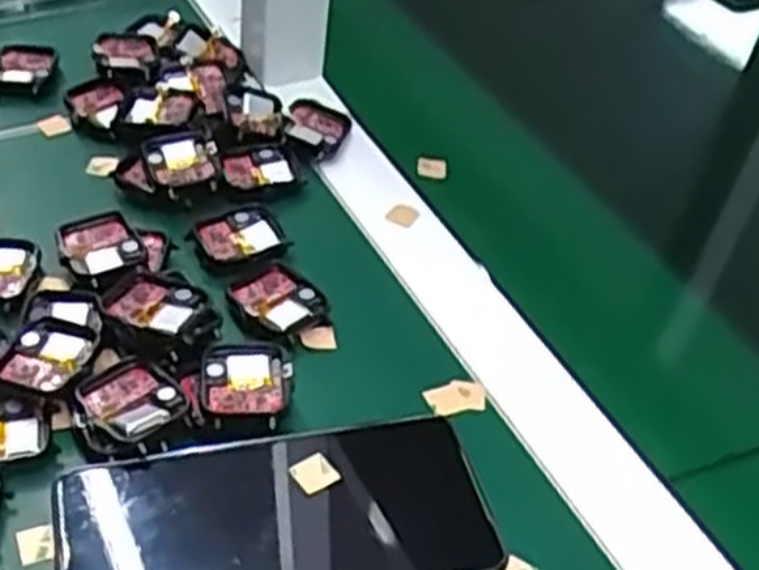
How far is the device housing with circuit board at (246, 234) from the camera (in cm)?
49.7
